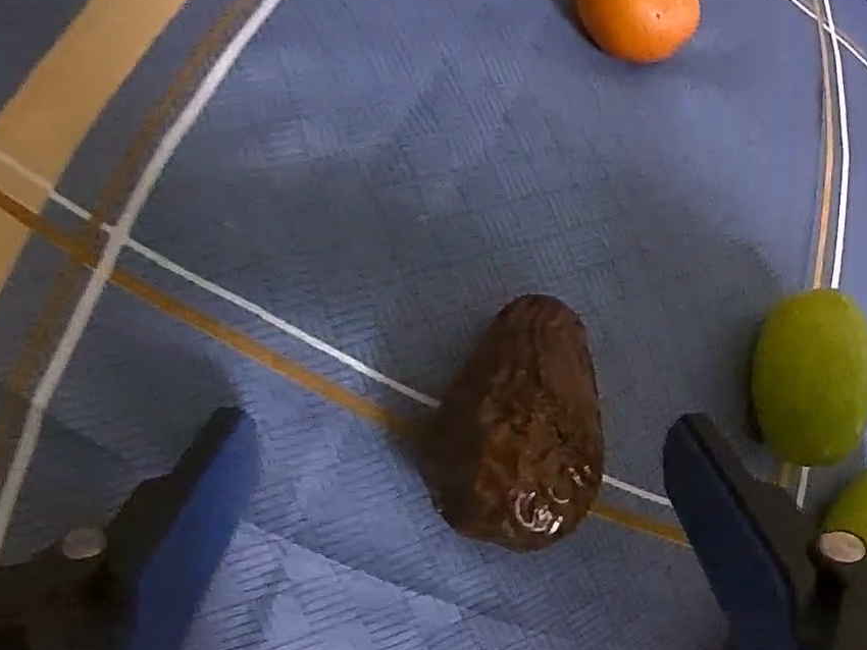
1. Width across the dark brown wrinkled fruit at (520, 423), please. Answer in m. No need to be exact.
Roughly 0.04 m
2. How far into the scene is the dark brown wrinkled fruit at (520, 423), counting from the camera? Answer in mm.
Roughly 114 mm
